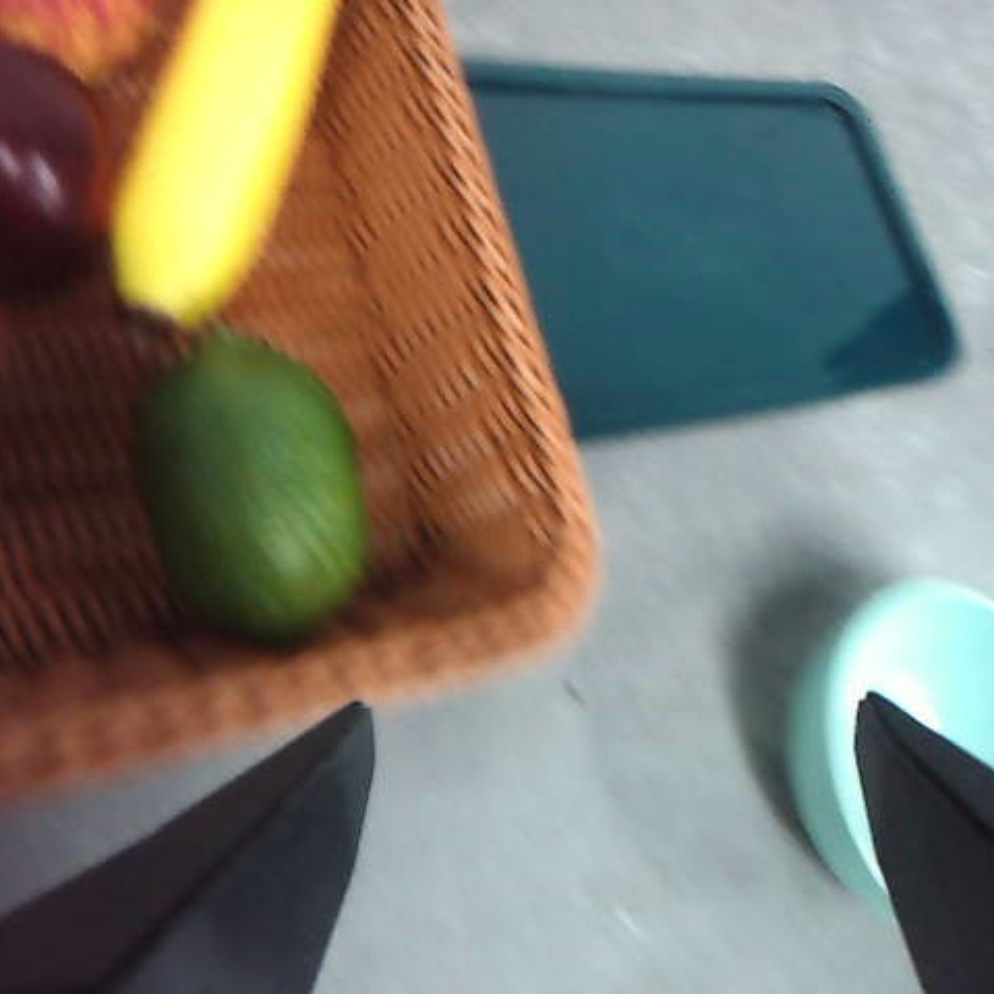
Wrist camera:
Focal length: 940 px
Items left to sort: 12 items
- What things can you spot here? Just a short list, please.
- Wicker basket, produce, teal tray, mint-green cup or bowl, gripper jaws
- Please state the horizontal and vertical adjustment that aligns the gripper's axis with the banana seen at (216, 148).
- left: 11.7 cm and up: 7.0 cm
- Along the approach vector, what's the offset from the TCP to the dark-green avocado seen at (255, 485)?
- 11.6 cm
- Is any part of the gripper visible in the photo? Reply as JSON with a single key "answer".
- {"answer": "yes"}
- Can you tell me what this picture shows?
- A gripper's two dark jaws hover over a grey surface with a brown woven basket of colourful produce, a dark teal tray and a mint-green round container.
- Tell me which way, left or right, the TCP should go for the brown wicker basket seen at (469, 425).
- left
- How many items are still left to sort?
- There are 12 items left to sort.
